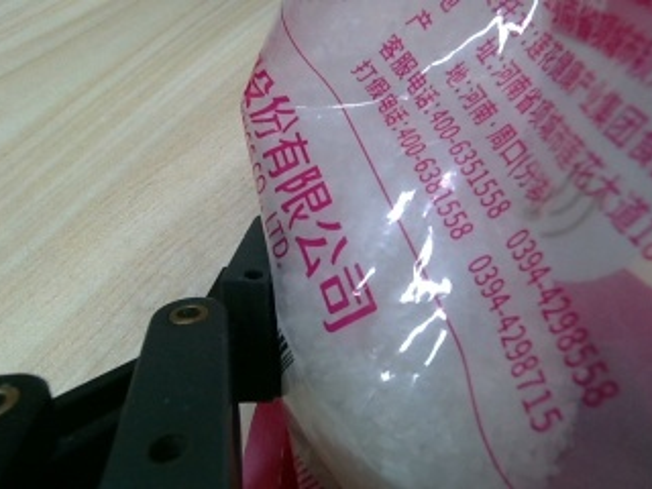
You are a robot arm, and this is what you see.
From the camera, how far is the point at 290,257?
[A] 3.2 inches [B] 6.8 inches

A

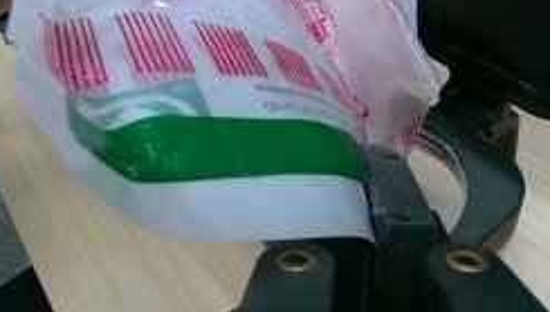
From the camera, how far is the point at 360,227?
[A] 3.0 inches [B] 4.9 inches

A

